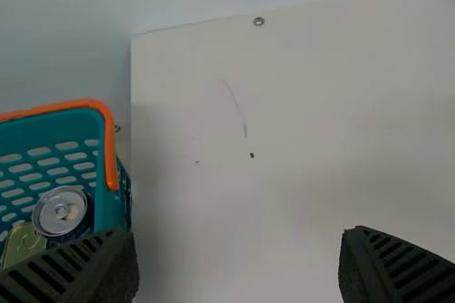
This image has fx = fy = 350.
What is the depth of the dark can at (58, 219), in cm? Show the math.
True span ≈ 5.4 cm
Endpoints: (43, 235), (85, 193)
Span in the image = √((85 − 43)² + (235 − 193)²) = 59 px
Depth = focal length × true span / span in the image = 350 × 5.4 / 59 = 32.0 cm
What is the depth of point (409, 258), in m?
0.098
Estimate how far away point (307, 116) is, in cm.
38.4
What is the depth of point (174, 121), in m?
0.395
